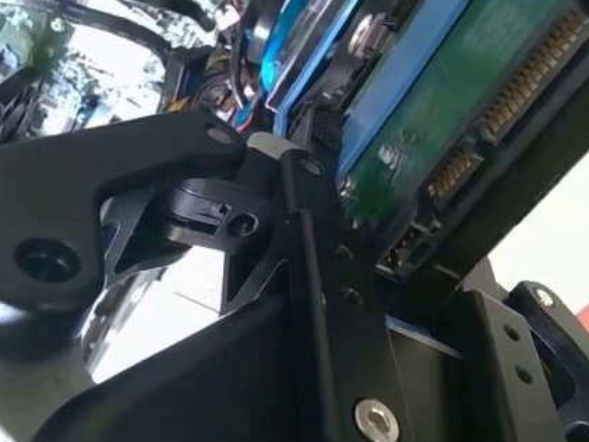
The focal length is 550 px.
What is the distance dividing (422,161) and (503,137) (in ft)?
0.061

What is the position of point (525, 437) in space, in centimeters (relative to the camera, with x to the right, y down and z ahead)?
(3.1, 2.9, 7.4)

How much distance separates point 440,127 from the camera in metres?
0.105

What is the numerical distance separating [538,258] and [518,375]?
0.408m

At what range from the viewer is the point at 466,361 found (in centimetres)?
9.2

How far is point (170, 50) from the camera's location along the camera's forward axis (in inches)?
6.36

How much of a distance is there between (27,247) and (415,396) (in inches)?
2.22

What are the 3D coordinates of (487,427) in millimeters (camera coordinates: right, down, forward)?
(27, 29, 78)

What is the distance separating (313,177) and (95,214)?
0.172ft

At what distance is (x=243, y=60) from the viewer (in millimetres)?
276

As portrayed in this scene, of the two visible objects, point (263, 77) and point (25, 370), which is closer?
point (25, 370)

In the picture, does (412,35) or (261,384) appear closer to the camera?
(261,384)

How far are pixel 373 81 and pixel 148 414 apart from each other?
10.4 cm

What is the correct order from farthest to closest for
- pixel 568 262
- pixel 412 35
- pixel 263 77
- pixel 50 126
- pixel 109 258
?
pixel 568 262 > pixel 50 126 > pixel 263 77 > pixel 412 35 > pixel 109 258

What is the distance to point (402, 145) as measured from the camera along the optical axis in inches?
4.58

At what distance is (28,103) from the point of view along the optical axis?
363 millimetres

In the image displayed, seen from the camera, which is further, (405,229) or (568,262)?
(568,262)

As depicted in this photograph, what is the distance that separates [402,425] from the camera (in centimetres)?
6.7

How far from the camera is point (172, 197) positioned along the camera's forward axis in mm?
102

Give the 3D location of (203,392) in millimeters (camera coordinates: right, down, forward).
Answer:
(-11, 20, 67)

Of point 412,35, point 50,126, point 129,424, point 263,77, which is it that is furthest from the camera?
point 50,126

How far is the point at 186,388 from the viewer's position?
0.220 feet

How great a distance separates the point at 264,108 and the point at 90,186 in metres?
0.206
